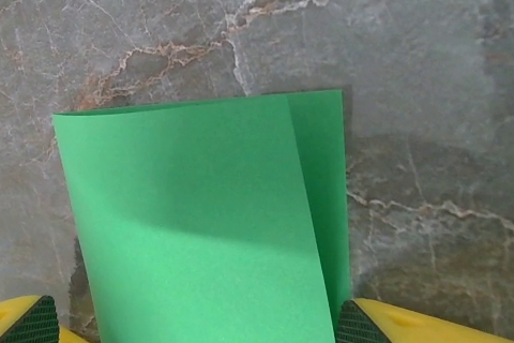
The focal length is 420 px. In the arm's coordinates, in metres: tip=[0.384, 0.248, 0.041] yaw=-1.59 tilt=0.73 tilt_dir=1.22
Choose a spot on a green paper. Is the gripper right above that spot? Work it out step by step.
Green paper: pixel (205, 255)
Going straight down, the gripper lands at: (243, 283)
Offset right in the picture ≈ -0.012 m
Offset up in the picture ≈ 0.004 m
Picture right, in the arm's axes = (cos(yaw), sin(yaw)) = (cos(-1.59), sin(-1.59)) = (-0.019, -1.000)
Picture up, in the arm's axes = (-sin(yaw), cos(yaw)) = (1.000, -0.019)
Move = offset right * picture right + offset up * picture up = -0.012 * (-0.019, -1.000) + 0.004 * (1.000, -0.019) = (0.004, 0.012) m
New position = tip + move = (0.384, 0.248) + (0.004, 0.012) = (0.388, 0.260) m
Length of the move = sqrt(0.004^2 + 0.012^2) = 0.013 m
Lined up (within 0.02 m)? 0.013 < 0.02, so yes
